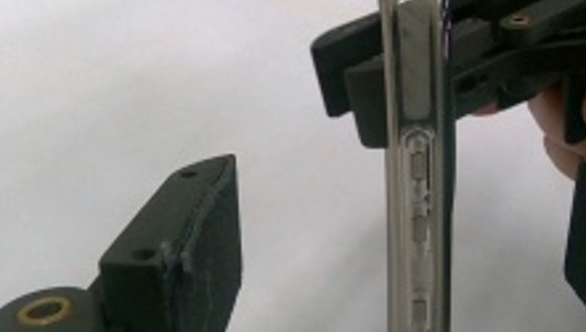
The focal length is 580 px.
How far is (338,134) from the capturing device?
0.348 meters

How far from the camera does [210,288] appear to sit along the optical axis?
8.9cm

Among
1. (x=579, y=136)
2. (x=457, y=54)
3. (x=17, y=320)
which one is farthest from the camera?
(x=579, y=136)

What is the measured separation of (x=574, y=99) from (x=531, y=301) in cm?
18.5

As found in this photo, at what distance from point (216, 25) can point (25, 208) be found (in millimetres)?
174

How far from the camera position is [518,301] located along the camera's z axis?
313mm

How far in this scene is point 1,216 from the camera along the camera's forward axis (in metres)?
0.239

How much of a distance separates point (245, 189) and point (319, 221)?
0.136 feet

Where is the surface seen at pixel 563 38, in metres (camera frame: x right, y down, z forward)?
(0.070, -0.033, 0.145)

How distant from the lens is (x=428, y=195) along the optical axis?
0.098m

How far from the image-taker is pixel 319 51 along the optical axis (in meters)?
0.165

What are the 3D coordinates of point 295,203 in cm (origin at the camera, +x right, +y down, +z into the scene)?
(0.2, 2.0, 30.1)

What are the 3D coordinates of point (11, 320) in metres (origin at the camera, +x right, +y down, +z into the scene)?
(-0.033, 0.018, 0.070)

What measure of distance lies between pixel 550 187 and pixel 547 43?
0.279 meters

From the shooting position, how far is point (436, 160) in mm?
97

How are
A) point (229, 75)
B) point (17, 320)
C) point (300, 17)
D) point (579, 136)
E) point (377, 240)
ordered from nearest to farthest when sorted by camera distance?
point (17, 320), point (579, 136), point (377, 240), point (229, 75), point (300, 17)

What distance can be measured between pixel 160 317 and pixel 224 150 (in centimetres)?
23.5

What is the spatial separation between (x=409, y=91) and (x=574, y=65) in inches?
2.91

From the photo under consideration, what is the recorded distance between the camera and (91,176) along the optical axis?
26.6 centimetres

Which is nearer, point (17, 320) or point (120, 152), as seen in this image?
point (17, 320)

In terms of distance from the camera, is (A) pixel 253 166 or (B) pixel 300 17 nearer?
(A) pixel 253 166

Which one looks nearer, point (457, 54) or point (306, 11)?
point (457, 54)

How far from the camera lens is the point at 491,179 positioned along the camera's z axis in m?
0.374
